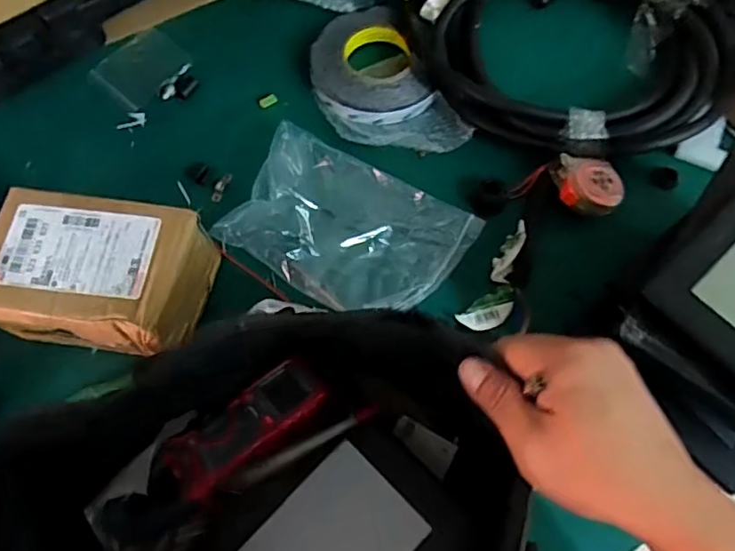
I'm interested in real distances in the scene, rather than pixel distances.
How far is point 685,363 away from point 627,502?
16.7 cm

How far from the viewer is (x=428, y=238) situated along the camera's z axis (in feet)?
1.914

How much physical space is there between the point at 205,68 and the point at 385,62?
0.210 metres

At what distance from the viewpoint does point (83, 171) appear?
0.620 meters

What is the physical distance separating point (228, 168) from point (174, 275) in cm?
19.4

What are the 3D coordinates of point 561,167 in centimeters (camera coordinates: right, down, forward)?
(19.2, -10.7, 58.9)

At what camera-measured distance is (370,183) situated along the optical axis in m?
0.590

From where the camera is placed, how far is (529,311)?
0.520 metres

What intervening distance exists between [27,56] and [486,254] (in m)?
0.479

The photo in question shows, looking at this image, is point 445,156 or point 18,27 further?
point 445,156

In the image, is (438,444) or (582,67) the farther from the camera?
(582,67)

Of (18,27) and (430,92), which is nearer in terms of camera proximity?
(18,27)

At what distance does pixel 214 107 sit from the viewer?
2.147 ft

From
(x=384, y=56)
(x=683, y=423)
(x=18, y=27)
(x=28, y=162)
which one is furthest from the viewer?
(x=384, y=56)

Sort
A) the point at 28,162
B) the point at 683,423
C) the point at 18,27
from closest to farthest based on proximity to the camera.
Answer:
the point at 683,423
the point at 18,27
the point at 28,162

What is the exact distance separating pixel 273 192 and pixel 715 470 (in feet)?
1.453

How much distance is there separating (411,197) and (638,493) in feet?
1.233

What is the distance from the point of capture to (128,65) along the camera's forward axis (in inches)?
26.52

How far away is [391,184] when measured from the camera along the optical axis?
0.590m

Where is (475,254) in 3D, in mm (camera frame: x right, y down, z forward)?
(106, -21, 577)

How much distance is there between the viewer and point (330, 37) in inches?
26.09

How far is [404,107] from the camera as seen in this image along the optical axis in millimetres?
639

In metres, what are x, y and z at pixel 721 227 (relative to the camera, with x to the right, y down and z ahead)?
(0.241, -0.033, 0.409)
